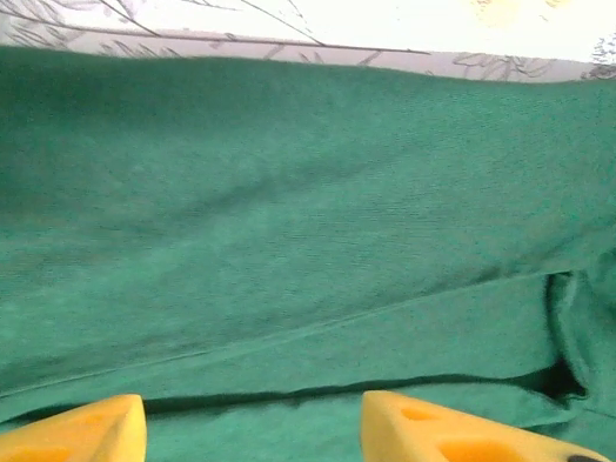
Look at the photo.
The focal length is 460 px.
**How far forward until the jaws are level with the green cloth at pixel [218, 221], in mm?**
Around 72 millimetres to go.

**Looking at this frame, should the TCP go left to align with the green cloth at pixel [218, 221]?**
yes

